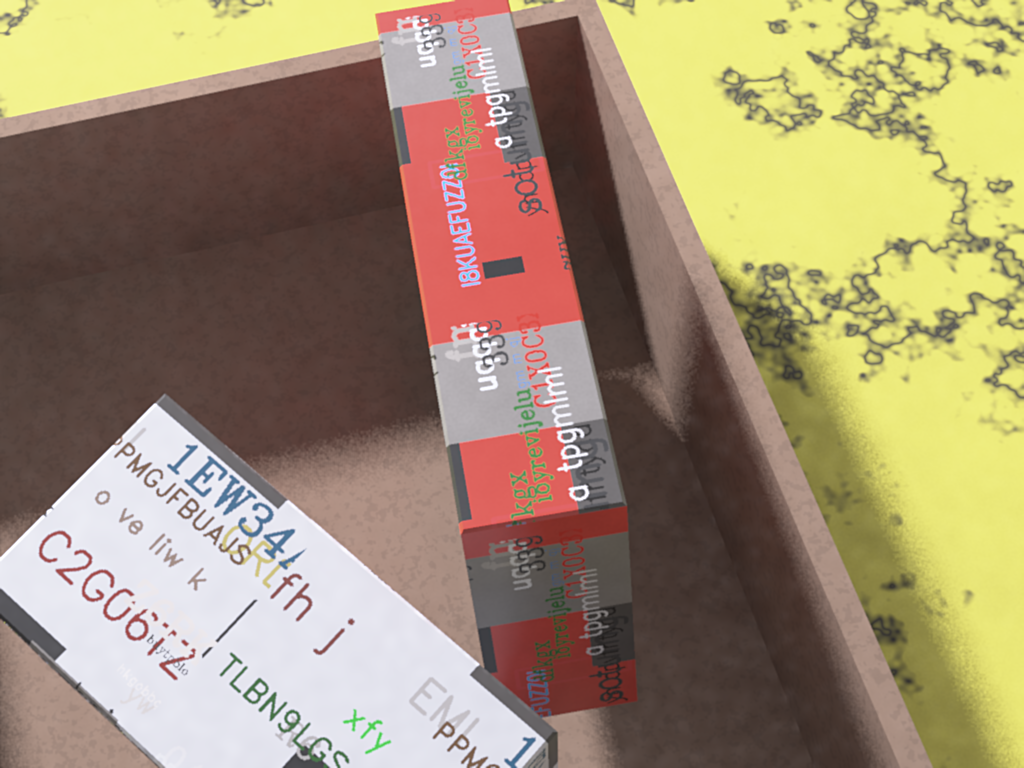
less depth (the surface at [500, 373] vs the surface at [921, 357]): the surface at [500, 373]
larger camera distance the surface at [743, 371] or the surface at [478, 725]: the surface at [743, 371]
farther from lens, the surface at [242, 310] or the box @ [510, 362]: the surface at [242, 310]
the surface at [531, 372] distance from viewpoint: 455 millimeters
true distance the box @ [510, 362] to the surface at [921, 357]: 214 millimeters
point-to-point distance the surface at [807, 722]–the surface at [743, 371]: 99 millimeters
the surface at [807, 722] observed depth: 539 millimeters
